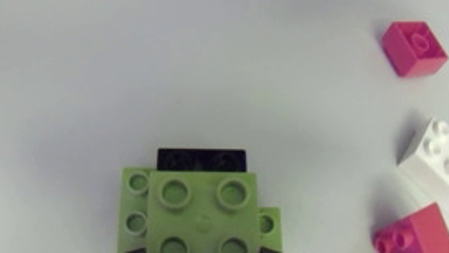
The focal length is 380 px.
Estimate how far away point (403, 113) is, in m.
0.202
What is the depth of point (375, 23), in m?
0.233
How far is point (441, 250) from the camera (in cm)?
13.7
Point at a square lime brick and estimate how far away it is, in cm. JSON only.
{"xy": [202, 210], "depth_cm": 10.3}
